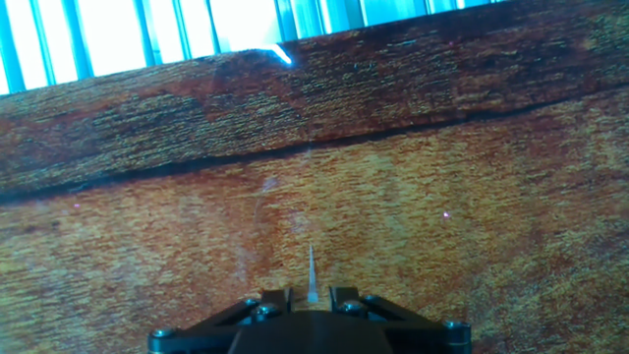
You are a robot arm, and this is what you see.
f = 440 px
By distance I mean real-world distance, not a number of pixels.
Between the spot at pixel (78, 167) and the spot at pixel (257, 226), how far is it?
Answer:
Roughly 109 mm in a straight line.
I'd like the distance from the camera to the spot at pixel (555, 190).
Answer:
About 267 mm.
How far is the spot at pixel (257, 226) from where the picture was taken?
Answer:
263 mm, roughly.
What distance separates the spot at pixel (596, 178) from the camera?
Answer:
I'd say 268 mm.
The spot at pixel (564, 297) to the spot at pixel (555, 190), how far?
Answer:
Estimated: 65 mm.
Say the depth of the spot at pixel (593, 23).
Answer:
Depth: 265 mm.
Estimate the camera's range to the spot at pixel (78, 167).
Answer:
258 mm.
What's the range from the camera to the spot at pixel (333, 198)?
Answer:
Approximately 264 mm.
